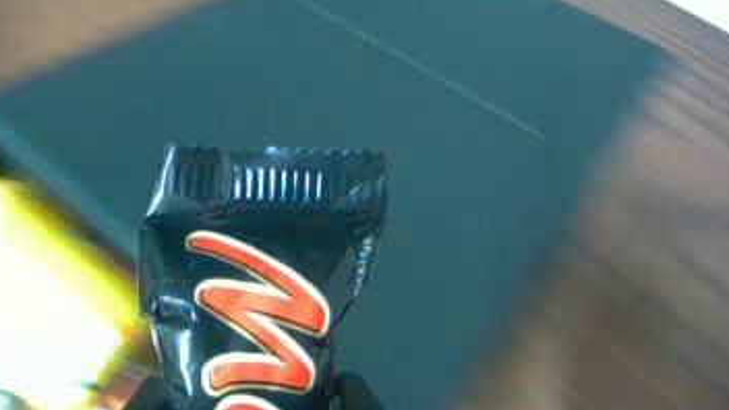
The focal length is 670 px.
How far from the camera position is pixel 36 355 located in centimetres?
19.7

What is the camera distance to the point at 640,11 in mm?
357

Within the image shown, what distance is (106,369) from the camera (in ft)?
0.65

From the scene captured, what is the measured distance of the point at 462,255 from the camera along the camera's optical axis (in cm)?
25.7

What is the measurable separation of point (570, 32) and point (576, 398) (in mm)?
175

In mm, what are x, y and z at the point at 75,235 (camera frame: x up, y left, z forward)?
(-11, 102, 226)

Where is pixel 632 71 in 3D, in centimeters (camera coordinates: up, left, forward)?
(6.3, -12.3, 34.1)

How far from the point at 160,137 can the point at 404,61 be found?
0.457ft

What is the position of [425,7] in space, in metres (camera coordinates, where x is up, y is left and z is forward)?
(0.102, -0.030, 0.353)

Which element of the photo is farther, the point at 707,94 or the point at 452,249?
the point at 707,94

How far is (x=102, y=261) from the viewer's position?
0.730ft

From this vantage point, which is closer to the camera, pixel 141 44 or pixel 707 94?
pixel 141 44

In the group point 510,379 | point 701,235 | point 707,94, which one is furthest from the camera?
point 707,94

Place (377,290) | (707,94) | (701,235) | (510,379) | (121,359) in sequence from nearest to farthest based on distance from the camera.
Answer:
(121,359)
(377,290)
(510,379)
(701,235)
(707,94)

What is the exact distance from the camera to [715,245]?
1.007 ft

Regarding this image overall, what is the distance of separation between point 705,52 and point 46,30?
0.33 metres

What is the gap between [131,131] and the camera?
24.8 cm

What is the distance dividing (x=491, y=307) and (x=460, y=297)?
0.01 metres

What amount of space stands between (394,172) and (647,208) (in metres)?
0.11

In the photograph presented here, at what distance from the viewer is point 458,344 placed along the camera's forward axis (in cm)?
22.7

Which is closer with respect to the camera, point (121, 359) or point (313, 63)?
point (121, 359)

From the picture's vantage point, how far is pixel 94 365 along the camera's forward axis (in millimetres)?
195

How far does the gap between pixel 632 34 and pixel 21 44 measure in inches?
12.32
